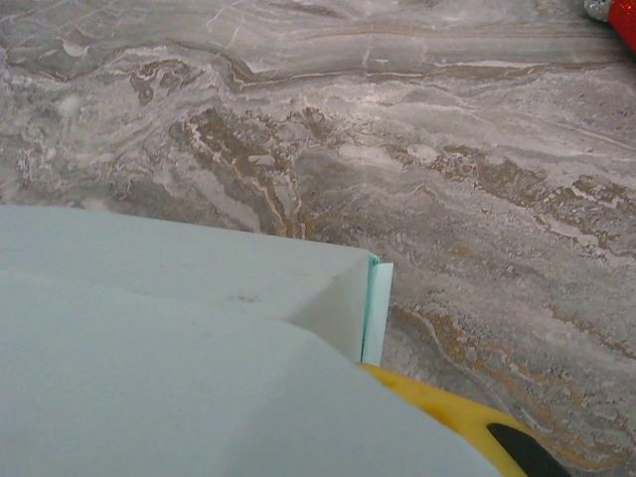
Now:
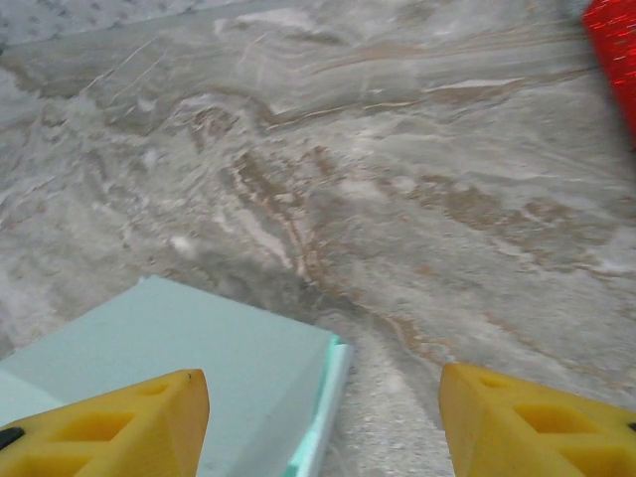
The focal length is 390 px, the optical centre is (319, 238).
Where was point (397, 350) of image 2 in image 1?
[433, 358]
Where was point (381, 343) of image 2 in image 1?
[406, 348]
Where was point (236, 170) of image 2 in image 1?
[194, 126]
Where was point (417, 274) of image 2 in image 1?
[451, 256]
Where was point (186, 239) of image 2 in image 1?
[106, 203]
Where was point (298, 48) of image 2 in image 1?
[285, 15]
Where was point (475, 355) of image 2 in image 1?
[546, 363]
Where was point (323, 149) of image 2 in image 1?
[315, 111]
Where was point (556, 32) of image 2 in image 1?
[572, 29]
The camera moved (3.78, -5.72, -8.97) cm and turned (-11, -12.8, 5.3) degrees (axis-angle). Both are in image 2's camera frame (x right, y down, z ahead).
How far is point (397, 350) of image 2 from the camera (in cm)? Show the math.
Same point in image 1: (433, 358)
Lens distortion: small
Without the rotation = (433, 358) rotated by (11, 12.8, -5.3) degrees = (537, 271)
Parallax in x = 537 - 397 = 140 px
Pixels from centre = 537 - 319 = 218 px
Depth = (focal length * move right - pixels from centre * move ahead) / parallax = (390 * 3.78 - 218 * (-8.97)) / 140 = (1474.2 - (-1955.46)) / 140 = 3429.66 / 140 = 24.5 cm
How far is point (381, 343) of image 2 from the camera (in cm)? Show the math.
Same point in image 1: (406, 348)
Lens distortion: small
Without the rotation = (406, 348) rotated by (11, 12.8, -5.3) degrees = (506, 263)
Parallax in x = 506 - 381 = 125 px
Pixels from centre = 506 - 319 = 187 px
Depth = (focal length * move right - pixels from centre * move ahead) / parallax = (390 * 3.78 - 187 * (-8.97)) / 125 = (1474.2 - (-1677.39)) / 125 = 3151.59 / 125 = 25.2 cm
